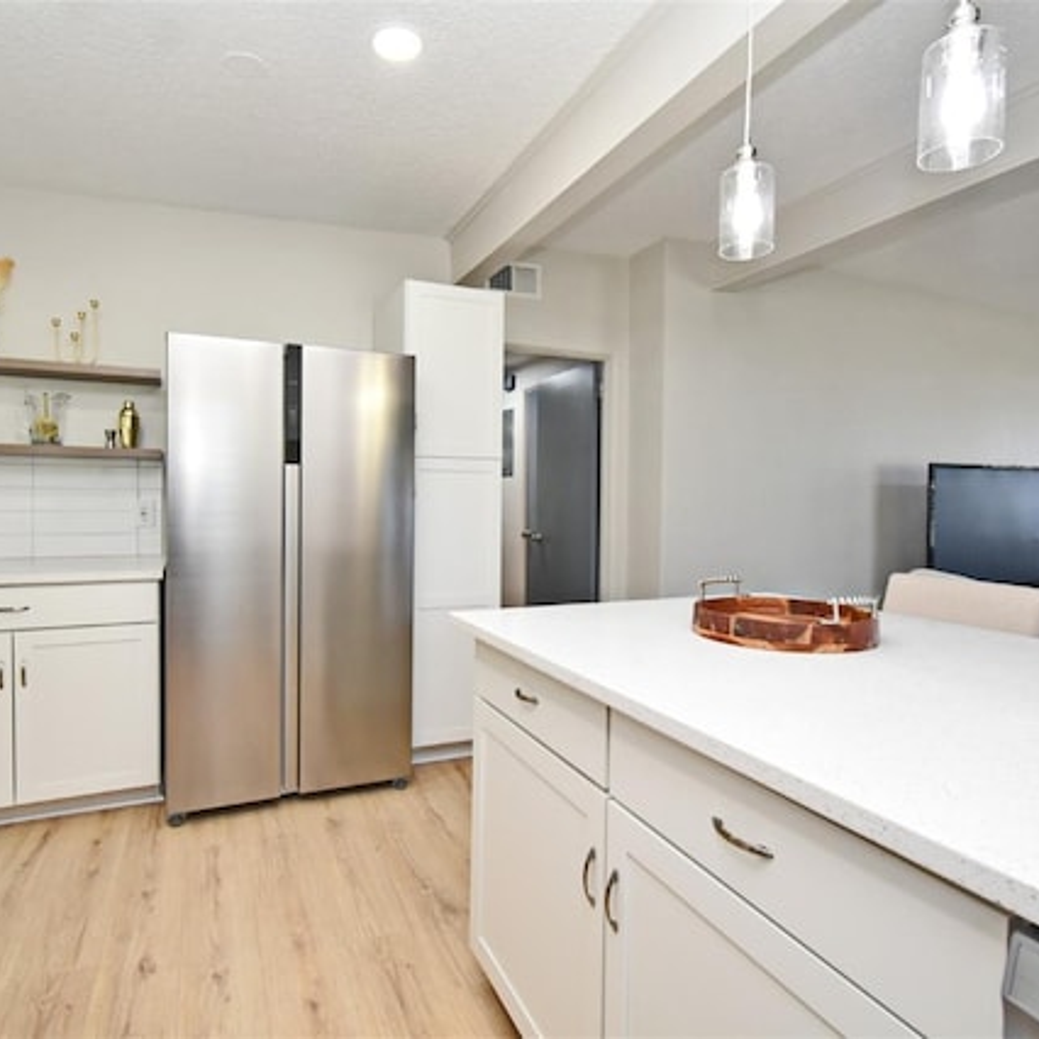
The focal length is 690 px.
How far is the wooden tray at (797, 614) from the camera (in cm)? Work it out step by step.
Opposite edges: (693, 604), (879, 634)
True size: about 38.5 cm
Size in pixels = sqrt((879 - 693)^2 + (634 - 604)^2) = 188 px
Depth = focal length * true size / size in pixels = 690 * 38.5 / 188 = 141.3 cm
